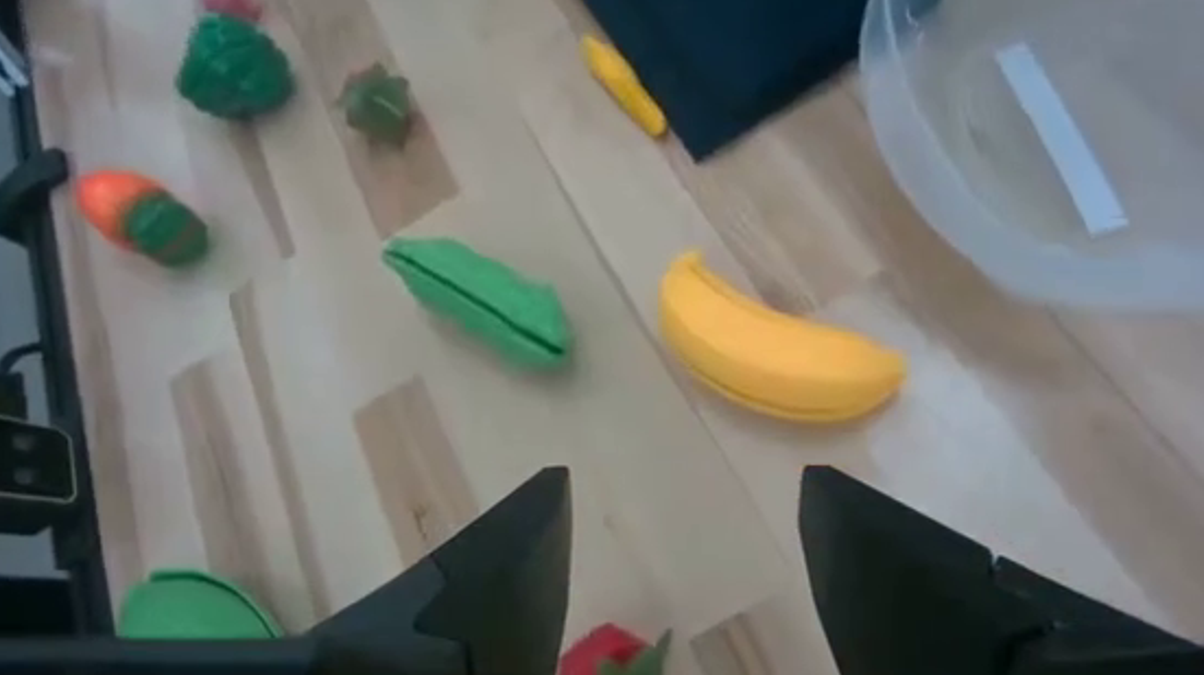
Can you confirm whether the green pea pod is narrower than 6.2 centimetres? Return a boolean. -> True
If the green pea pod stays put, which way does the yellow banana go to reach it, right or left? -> Left.
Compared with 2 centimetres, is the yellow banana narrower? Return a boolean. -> False
